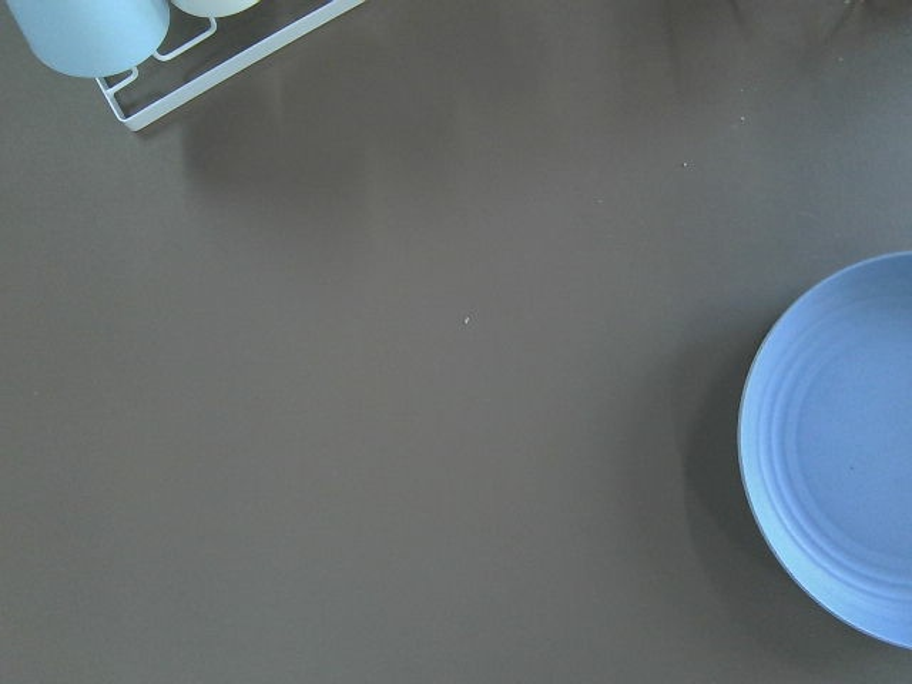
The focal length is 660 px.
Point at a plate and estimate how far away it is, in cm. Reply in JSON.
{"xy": [841, 458], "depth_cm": 39.9}
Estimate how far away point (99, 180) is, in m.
0.445
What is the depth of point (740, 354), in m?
0.412
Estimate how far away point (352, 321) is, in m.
0.424
